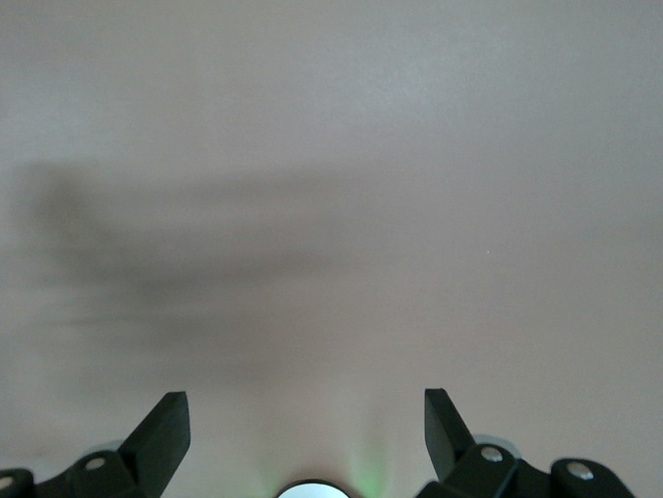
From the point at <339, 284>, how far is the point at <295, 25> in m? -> approx 0.336 m
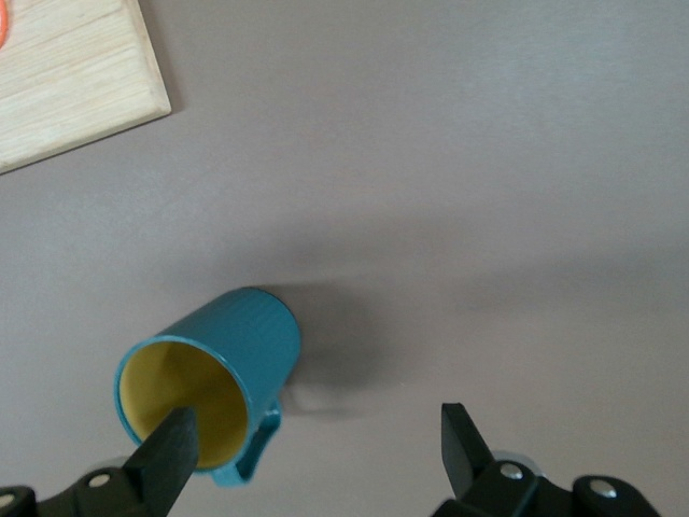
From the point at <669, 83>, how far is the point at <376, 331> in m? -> approx 0.223 m
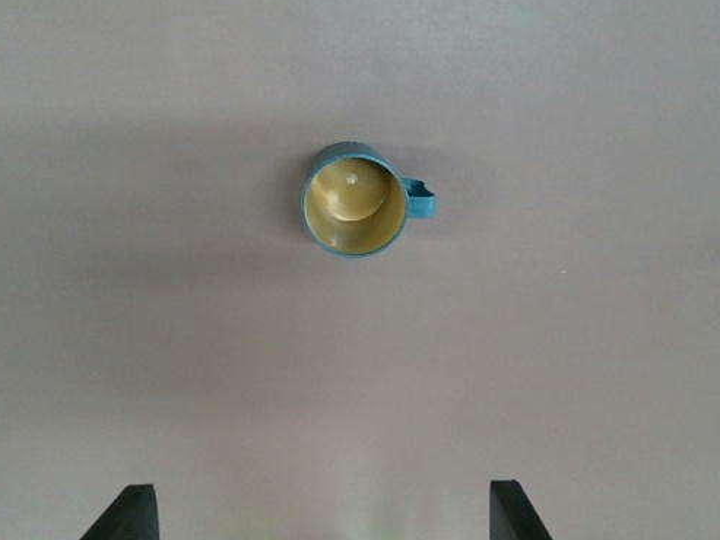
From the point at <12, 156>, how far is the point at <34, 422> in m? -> approx 0.282 m
